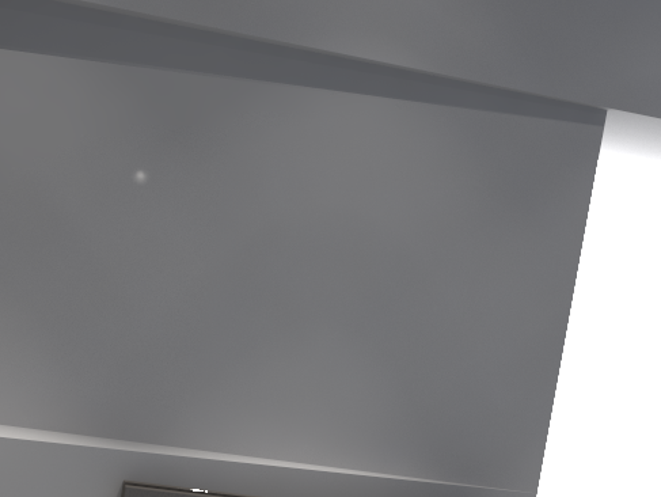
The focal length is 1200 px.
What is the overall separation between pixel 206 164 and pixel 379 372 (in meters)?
0.74

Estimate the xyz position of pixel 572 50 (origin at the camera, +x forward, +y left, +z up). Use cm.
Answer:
(339, -66, 53)

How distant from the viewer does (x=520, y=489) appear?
3428 mm

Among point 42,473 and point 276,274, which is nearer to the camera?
point 42,473

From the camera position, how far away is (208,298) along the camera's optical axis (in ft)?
10.5

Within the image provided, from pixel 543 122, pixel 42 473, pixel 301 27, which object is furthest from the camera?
pixel 543 122

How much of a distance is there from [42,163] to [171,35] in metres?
0.47

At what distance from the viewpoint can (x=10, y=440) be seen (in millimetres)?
2929

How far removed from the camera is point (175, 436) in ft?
10.5

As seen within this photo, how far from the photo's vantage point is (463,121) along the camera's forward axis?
3359 mm

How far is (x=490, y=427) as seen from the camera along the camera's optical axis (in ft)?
11.2

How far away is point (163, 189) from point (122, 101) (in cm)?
25

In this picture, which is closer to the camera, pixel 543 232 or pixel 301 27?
pixel 301 27

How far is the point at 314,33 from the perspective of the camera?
3.20 m

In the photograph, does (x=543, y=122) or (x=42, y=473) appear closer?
(x=42, y=473)

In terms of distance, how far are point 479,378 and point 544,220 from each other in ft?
1.56

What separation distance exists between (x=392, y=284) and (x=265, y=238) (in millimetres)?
379

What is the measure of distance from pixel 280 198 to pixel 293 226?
0.27 feet

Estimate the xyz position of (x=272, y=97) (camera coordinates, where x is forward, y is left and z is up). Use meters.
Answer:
(3.24, 0.16, 0.40)

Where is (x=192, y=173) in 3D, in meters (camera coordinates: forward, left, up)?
(3.19, 0.37, 0.20)

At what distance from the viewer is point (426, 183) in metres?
3.34

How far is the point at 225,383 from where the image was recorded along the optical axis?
3225 mm

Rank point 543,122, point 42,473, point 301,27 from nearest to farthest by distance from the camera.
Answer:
point 42,473
point 301,27
point 543,122
